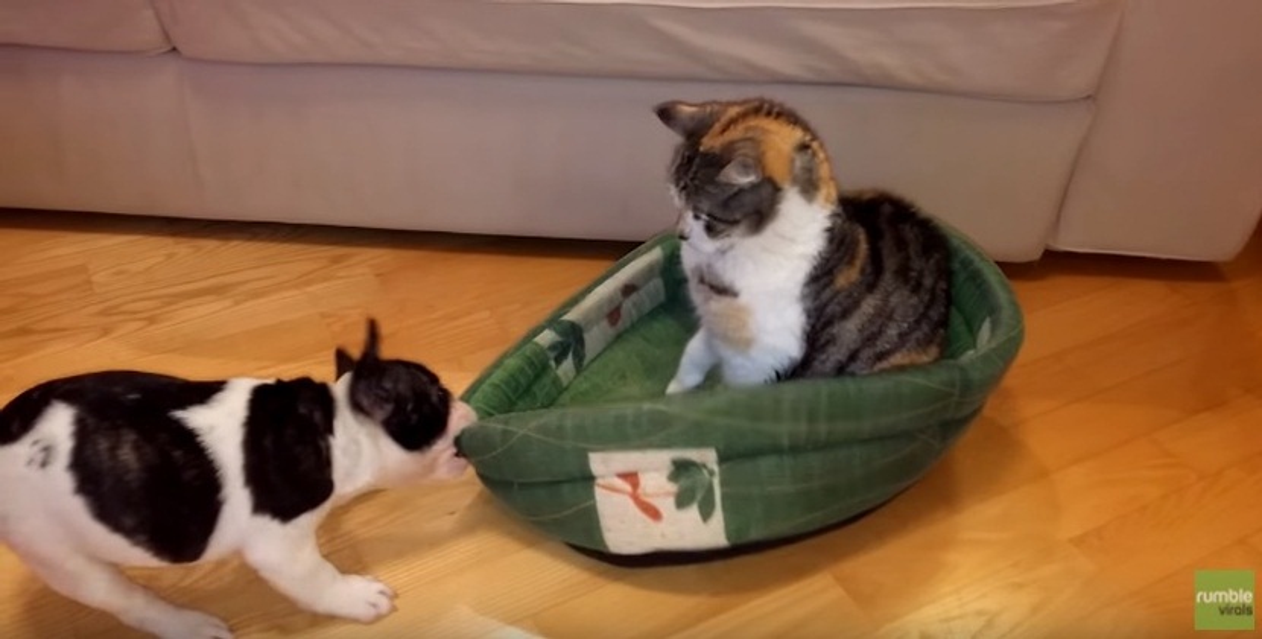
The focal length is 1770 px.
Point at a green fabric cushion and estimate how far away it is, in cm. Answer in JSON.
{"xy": [715, 434], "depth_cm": 159.2}
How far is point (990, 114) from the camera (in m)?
1.88
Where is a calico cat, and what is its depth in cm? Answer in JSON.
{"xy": [795, 254], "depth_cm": 167.3}
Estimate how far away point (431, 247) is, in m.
2.13
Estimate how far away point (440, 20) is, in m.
1.83
